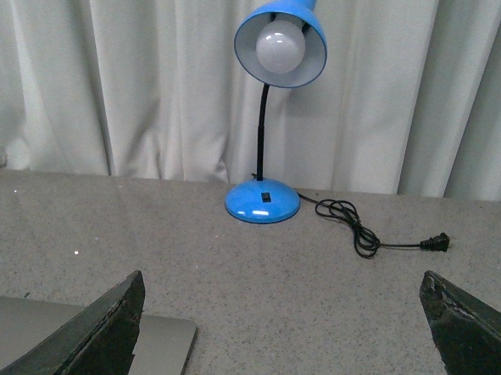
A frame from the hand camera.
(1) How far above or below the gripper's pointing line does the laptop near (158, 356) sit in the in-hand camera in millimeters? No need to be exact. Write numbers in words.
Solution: Two hundred forty millimetres down.
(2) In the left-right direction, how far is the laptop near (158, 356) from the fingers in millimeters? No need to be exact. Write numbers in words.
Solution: One hundred millimetres left.
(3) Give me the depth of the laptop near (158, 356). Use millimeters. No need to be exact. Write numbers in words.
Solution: Three hundred forty-six millimetres.
